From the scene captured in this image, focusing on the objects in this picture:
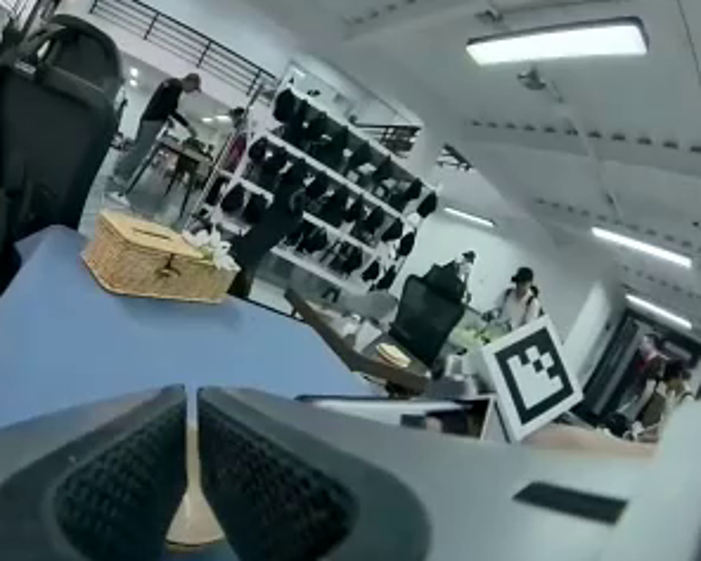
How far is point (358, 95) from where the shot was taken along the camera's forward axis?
5198mm

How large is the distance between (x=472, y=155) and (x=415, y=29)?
1895mm

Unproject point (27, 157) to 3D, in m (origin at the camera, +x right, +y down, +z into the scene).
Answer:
(-0.745, -0.279, 0.570)

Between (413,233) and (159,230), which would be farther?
(413,233)

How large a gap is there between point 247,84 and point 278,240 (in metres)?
4.10

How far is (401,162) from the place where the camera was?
3.35 meters

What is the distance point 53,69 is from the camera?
0.45 m

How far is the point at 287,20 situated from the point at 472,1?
1.72 metres

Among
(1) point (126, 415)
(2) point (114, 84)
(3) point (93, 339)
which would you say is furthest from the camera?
(2) point (114, 84)

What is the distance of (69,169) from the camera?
20.85 inches

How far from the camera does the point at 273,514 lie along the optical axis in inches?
3.21

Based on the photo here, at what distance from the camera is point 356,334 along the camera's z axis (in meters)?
1.75

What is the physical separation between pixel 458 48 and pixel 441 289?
1.97 meters

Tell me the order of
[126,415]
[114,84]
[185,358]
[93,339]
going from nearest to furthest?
[126,415]
[93,339]
[185,358]
[114,84]

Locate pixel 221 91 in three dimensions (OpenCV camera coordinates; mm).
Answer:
(-1805, -2932, 4777)

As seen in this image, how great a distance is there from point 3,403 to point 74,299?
23.6 cm

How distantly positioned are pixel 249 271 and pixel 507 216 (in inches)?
167.15

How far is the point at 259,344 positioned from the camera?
0.69 meters

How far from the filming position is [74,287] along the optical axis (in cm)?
42.2

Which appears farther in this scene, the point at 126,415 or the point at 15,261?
the point at 15,261

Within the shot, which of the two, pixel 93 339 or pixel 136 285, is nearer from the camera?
pixel 93 339

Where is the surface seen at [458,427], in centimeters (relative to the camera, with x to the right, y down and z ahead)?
(7.8, 10.0, 26.3)

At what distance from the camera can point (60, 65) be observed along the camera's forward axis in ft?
1.65
